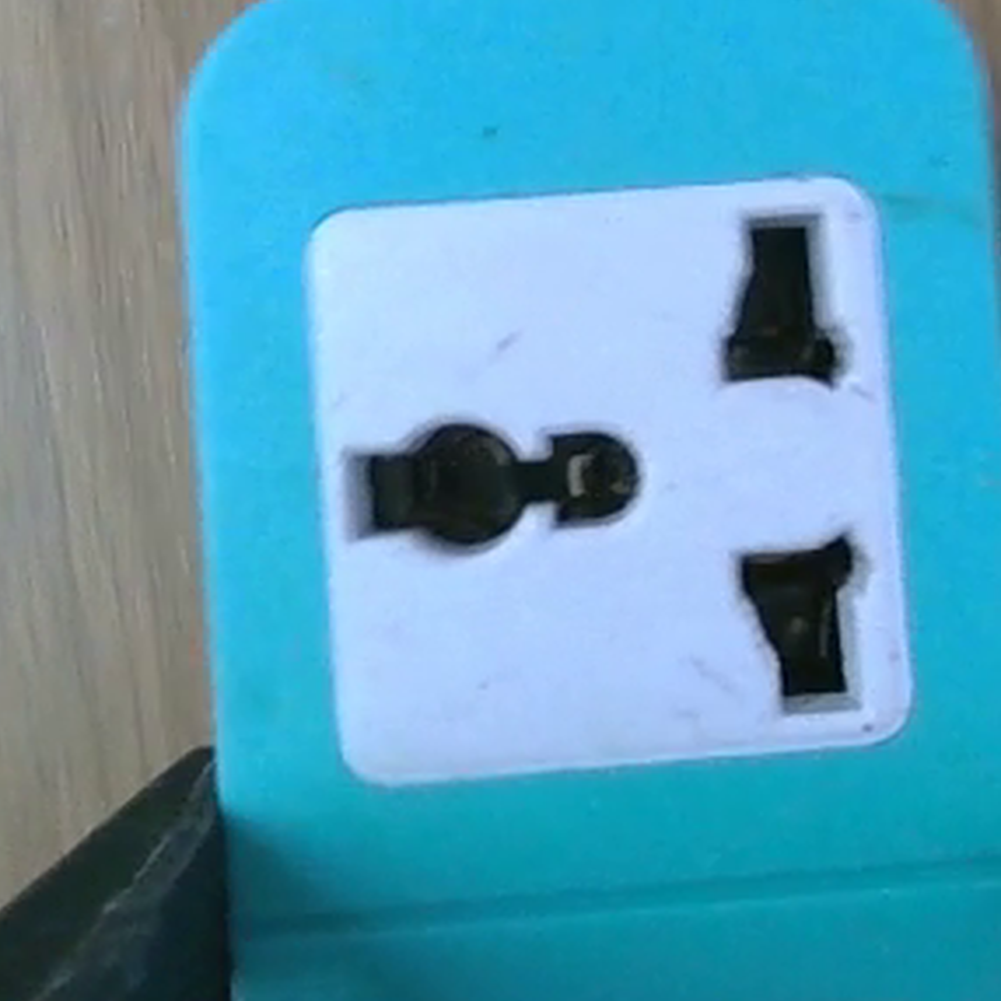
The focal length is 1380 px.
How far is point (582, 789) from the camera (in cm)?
7.8
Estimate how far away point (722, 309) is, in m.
0.080
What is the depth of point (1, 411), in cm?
11.0
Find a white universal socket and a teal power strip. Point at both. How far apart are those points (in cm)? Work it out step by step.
White universal socket: at (533, 316), depth ≈ 7.9 cm
Teal power strip: at (631, 799), depth ≈ 7.8 cm
Offset across the image ≈ 2.8 cm
Depth offset = 7.9 - 7.8 = 0.1 cm
Total distance = √(offset across the image² + depth offset²) = √(2.8² + 0.1²) = 2.8 cm
